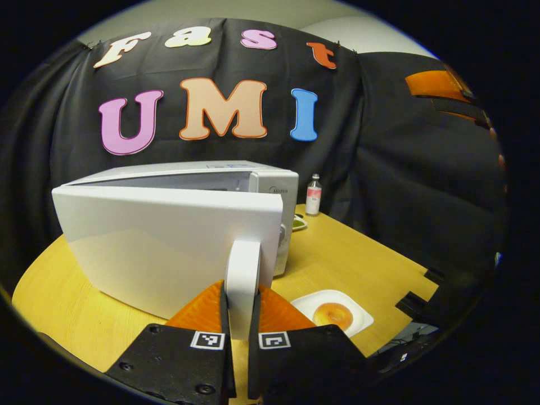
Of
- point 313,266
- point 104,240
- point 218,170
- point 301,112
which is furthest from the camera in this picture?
point 301,112

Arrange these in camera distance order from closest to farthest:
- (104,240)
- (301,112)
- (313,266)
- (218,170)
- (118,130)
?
1. (104,240)
2. (218,170)
3. (313,266)
4. (118,130)
5. (301,112)

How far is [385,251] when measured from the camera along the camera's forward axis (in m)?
0.47

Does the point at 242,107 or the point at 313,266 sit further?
the point at 242,107

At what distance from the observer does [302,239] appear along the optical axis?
0.52m

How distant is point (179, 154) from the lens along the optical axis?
1.939 feet

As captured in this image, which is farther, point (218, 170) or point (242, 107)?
point (242, 107)

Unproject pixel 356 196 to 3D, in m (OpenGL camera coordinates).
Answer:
(0.490, 0.039, -0.932)

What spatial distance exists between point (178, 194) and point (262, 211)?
0.07 meters

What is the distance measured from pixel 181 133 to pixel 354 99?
87.7cm

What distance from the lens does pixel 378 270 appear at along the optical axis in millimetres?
378

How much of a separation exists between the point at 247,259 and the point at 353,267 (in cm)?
38.5

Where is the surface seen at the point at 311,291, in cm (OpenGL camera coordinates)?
(8.8, -19.6, -30.8)

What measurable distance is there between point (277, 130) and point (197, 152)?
0.34 metres

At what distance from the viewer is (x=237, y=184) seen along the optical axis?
0.855ft

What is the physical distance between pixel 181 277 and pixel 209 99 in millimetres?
700

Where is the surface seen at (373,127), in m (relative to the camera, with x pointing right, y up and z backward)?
(0.572, 0.446, -0.764)

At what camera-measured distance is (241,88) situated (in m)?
0.59

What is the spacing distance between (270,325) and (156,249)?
11.6cm

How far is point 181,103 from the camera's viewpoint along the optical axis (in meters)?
0.54

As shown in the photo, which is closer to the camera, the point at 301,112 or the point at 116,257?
the point at 116,257

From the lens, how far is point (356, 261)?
1.362 feet

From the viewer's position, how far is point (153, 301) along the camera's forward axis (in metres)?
0.15
